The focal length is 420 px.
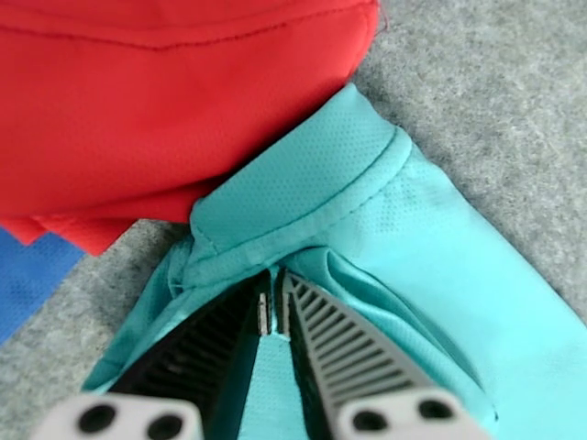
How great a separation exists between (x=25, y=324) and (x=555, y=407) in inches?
7.19

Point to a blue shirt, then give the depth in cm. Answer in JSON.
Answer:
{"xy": [27, 275], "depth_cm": 11.9}

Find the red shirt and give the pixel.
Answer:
(138, 101)

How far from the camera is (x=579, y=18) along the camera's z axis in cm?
13.5

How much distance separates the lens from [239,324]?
10.1 centimetres

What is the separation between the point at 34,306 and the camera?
0.122 meters

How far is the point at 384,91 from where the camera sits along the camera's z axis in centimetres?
13.2

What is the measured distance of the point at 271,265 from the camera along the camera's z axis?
123 mm

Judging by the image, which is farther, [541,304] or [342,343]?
[541,304]

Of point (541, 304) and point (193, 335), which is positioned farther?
point (541, 304)

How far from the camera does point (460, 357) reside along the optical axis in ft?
0.454

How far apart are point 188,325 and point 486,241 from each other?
9.0cm

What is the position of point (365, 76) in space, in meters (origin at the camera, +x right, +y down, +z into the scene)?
(0.025, -0.044, 0.131)

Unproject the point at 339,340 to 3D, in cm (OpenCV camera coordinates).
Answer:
(1.2, 2.8, 9.3)

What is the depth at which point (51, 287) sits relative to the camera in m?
0.122

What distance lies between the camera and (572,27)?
135 millimetres

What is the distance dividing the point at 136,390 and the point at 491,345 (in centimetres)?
11.3

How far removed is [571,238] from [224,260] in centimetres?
12.5

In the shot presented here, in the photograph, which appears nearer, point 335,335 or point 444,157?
point 335,335
